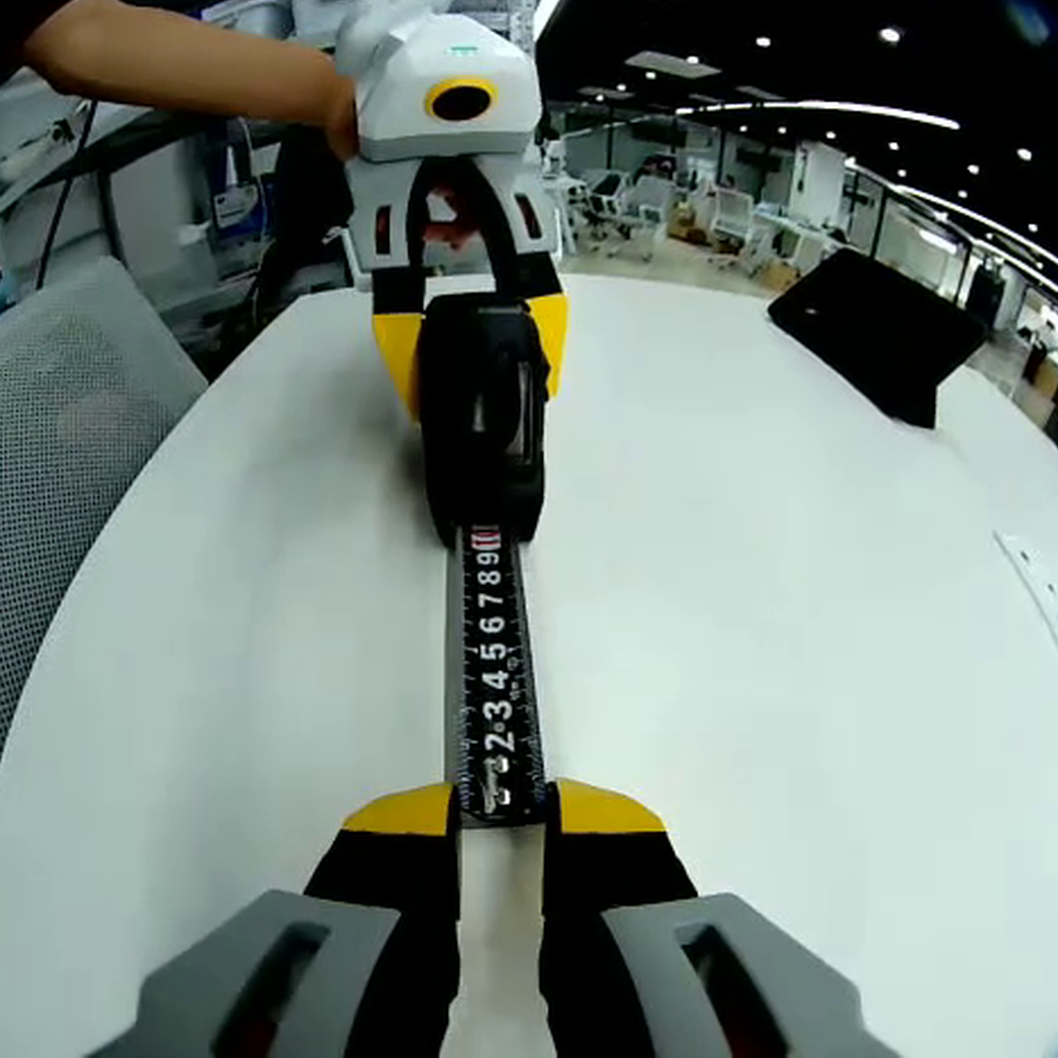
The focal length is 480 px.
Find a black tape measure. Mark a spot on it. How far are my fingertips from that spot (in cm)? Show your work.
Where the fingertips would meet: pixel (516, 766), depth: about 12.5 cm
Black tape measure: pixel (501, 780), depth: about 11.7 cm
Ahead = object depth - fingertip depth = 11.7 - 12.5 = -0.8 cm
Right of the fingertips: about -0.4 cm
Down from the fingertips: about 0.0 cm
Straight-line distance = sqrt(ahead^2 + right^2 + down^2) = sqrt((-0.8)^2 + (-0.4)^2 + 0.0^2) = 0.9 cm
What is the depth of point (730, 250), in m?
3.274
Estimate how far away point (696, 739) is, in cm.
13.8
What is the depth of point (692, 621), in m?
0.170
